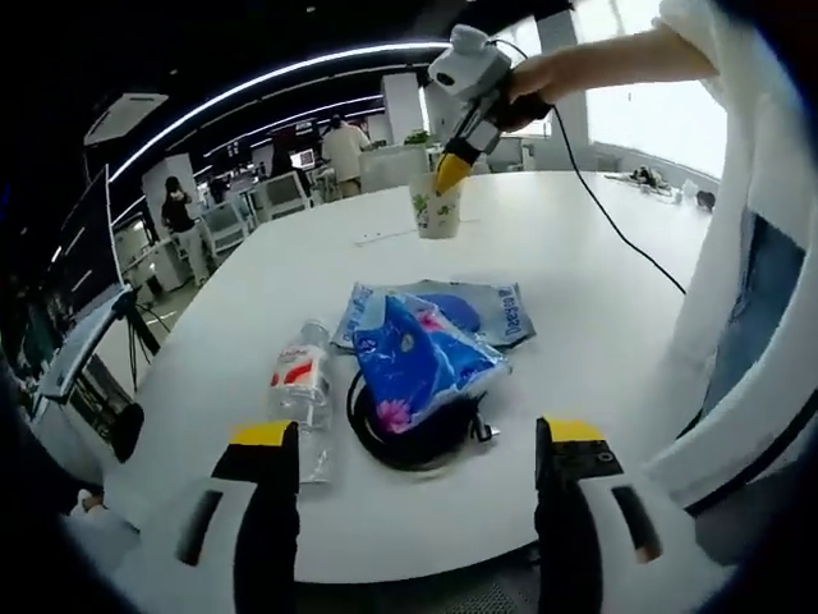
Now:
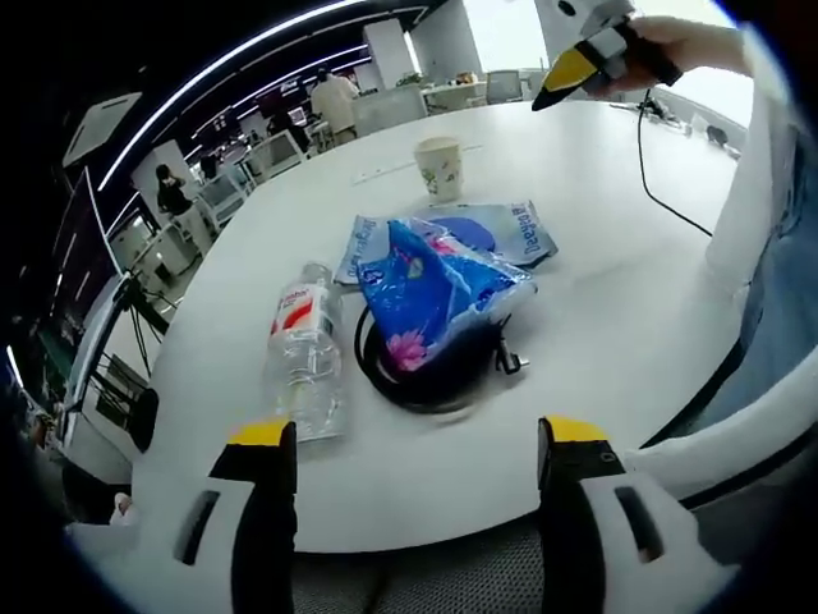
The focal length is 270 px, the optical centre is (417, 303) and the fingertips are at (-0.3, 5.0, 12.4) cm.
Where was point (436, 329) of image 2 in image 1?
[421, 400]
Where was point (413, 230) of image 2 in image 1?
[407, 307]
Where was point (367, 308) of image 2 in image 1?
[360, 372]
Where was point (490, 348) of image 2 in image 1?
[466, 419]
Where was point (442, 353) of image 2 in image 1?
[425, 422]
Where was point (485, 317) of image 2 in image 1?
[464, 394]
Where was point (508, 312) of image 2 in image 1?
[484, 390]
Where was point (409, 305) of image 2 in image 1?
[399, 375]
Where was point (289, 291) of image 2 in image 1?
[290, 348]
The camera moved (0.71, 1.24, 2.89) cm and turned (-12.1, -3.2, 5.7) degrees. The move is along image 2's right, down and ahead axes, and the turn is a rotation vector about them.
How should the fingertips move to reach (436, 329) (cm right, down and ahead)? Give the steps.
Match in image 1: (421, 400)
Lens distortion: too large to triangulate
Depth by eye ≈ 16.8 cm
Right of the camera = (x - centre x) · depth / focal length = (436 - 417) · 16.8 / 270 = 1.2 cm
Down from the camera = (y - centre y) · depth / focal length = (329 - 303) · 16.8 / 270 = 1.6 cm
Offset = (right, down, depth) - fingertips = (1.2, 1.6, 16.8) - (-0.3, 5.0, 12.4) = (1.5, -3.4, 4.4) cm
If I closed now, would that point be between the fingertips? no
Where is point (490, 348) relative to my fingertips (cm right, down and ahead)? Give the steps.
Match in image 1: (466, 419)
Lens distortion: small
Without the rotation = (466, 419) rotated by (12.1, 3.2, -5.7) degrees = (486, 352)
Disparity in x = 486 - 490 = -4 px, too small to triangulate
Depth by eye ≈ 17.3 cm
Right of the camera ≈ 4.8 cm
Down from the camera ≈ 3.0 cm
Offset = (right, down, depth) - fingertips = (4.8, 3.0, 17.3) - (-0.3, 5.0, 12.4) = (5.1, -2.0, 4.9) cm
If I closed now, would that point be between the fingertips? no
